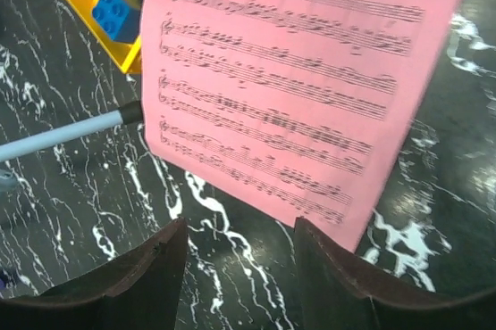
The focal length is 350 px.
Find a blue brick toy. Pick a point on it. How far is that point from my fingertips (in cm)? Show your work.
Where the fingertips would meet: pixel (240, 227), depth ~ 14.9 cm
Blue brick toy: pixel (116, 12), depth ~ 27.4 cm
Forward = object depth - fingertip depth = 27.4 - 14.9 = 12.5 cm
Right of the fingertips ~ -9.8 cm
Down from the fingertips ~ -15.3 cm
Distance = sqrt(forward**2 + right**2 + down**2) = sqrt(12.5**2 + (-9.8)**2 + (-15.3)**2) = 22.1 cm
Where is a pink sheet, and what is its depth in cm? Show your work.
Pixel: (288, 70)
Edges: (144, 2), (415, 108)
Size in pixels = sqrt((415 - 144)**2 + (108 - 2)**2) = 291 px
Actual size ~ 21.0 cm
Distance from the camera = focal length * actual size / size in pixels = 350 * 21.0 / 291 = 25.3 cm
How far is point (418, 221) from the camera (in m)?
0.24
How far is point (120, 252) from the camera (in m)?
0.41
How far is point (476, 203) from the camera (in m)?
0.23
